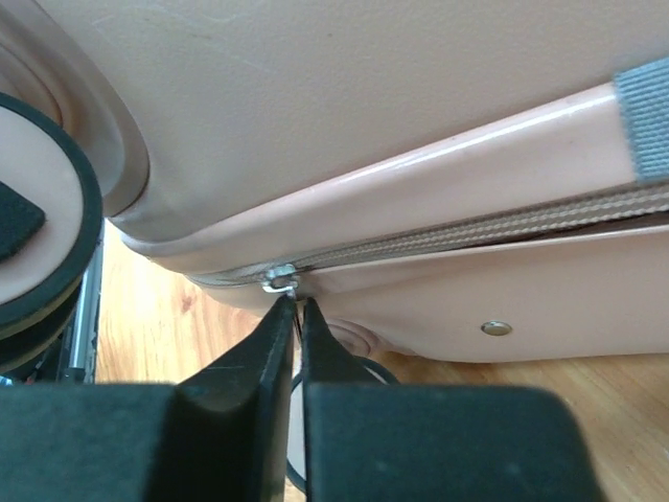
The distance between the lens and point (x=607, y=37) is 6.7 centimeters.
A straight line from point (x=147, y=185) to point (x=99, y=109) would be 2.2 centimeters long.
The distance from the camera to point (x=147, y=185) comes out to 11.3 centimeters.
The camera sees point (x=59, y=251) at a depth of 8.3 centimeters.
The range from the camera to point (x=99, y=109) is 9.8 centimeters.
Along the camera's viewing axis, point (x=415, y=31) is 7.2 centimeters out.
